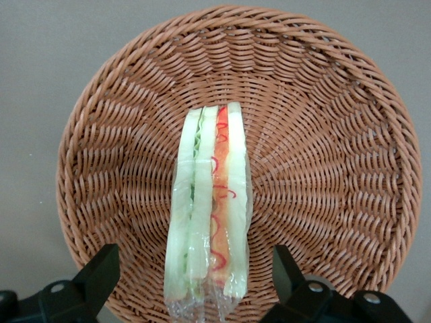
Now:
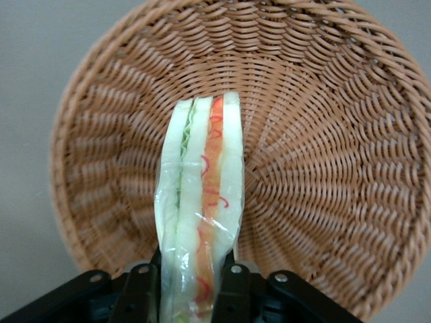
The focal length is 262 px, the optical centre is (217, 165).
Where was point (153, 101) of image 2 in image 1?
[155, 115]
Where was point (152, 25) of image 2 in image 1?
[158, 47]
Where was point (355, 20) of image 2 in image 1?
[339, 47]
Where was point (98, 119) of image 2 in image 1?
[104, 131]
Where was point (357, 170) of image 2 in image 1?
[343, 180]
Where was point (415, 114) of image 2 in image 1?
[393, 129]
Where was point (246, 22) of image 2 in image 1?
[242, 46]
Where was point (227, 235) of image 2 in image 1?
moved
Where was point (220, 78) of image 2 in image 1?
[218, 95]
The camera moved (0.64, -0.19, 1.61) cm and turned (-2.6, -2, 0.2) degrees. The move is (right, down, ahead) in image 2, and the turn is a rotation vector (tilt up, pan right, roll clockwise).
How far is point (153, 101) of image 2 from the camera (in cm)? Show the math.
In image 1: (155, 115)
Lens distortion: small
Corrected for the turn = (155, 115) rotated by (2.6, 2, -0.2) degrees = (164, 103)
Disparity in x = 164 − 153 = 11 px
Pixels from centre = 164 − 217 = -53 px
Depth = (focal length × move right − pixels from centre × move ahead) / disparity = (262 × 0.64 − (-53) × 1.61) / 11 = (167.68 − (-85.33)) / 11 = 253.01 / 11 = 23.0 cm
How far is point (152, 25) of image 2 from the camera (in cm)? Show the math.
In image 1: (158, 47)
Lens distortion: small
Corrected for the turn = (158, 47) rotated by (2.6, 2, -0.2) degrees = (166, 34)
Disparity in x = 166 − 152 = 14 px
Pixels from centre = 166 − 217 = -51 px
Depth = (focal length × move right − pixels from centre × move ahead) / disparity = (262 × 0.64 − (-51) × 1.61) / 14 = (167.68 − (-82.11)) / 14 = 249.79 / 14 = 17.8 cm
